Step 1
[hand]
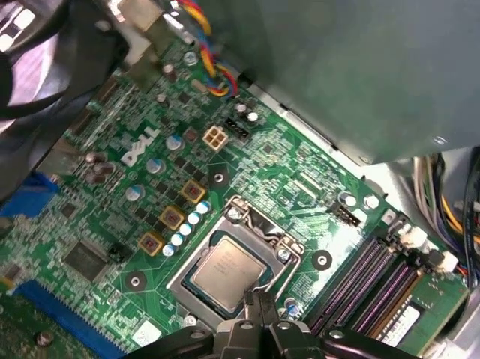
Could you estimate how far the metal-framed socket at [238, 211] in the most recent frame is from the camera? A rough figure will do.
168 mm

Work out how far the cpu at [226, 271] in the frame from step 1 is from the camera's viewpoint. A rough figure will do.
161 mm

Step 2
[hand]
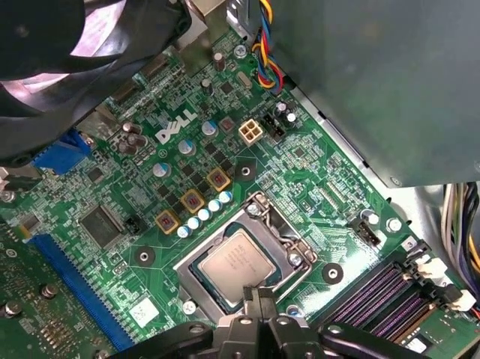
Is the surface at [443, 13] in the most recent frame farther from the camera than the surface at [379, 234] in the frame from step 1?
no

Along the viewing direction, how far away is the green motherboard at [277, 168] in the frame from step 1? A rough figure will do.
170 mm

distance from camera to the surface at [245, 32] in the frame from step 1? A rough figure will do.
132 mm

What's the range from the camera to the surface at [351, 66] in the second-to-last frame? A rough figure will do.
102 mm

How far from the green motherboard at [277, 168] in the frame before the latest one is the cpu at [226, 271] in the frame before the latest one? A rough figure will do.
64 mm

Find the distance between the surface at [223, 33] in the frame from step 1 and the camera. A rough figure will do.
149 mm

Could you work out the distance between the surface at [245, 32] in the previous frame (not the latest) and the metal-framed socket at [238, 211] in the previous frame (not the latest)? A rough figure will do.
91 mm

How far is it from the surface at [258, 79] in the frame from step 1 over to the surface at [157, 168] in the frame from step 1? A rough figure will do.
77 mm

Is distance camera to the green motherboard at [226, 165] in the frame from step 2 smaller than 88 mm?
no

